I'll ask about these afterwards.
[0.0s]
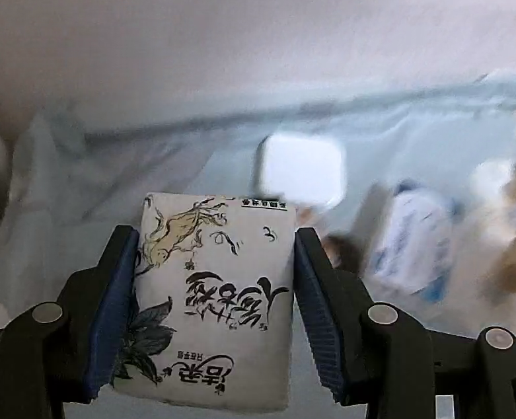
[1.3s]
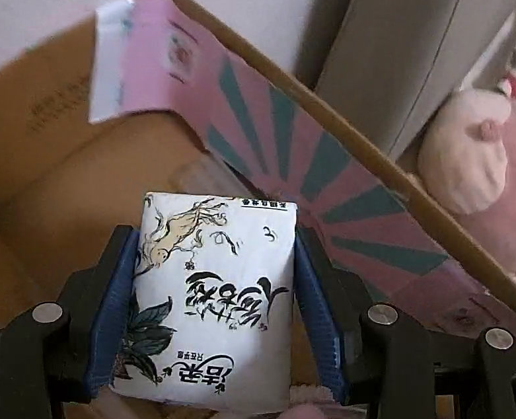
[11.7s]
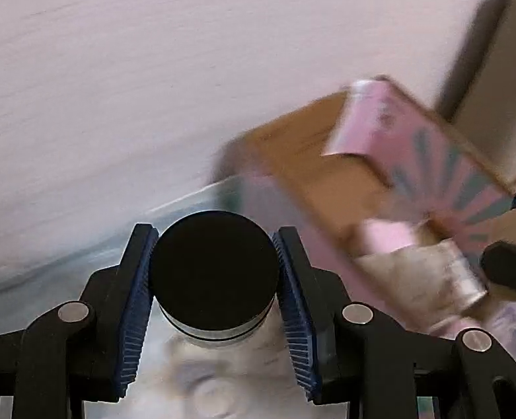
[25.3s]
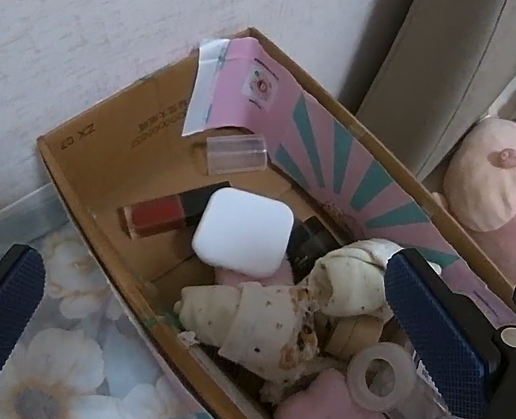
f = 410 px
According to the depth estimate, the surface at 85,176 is 0.280 metres from the camera.
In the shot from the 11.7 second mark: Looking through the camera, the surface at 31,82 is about 0.178 metres away.
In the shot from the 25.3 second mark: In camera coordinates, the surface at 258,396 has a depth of 0.248 metres.
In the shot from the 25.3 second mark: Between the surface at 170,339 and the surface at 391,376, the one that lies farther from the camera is the surface at 391,376.
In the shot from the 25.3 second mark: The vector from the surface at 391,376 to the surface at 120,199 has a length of 0.234 metres.
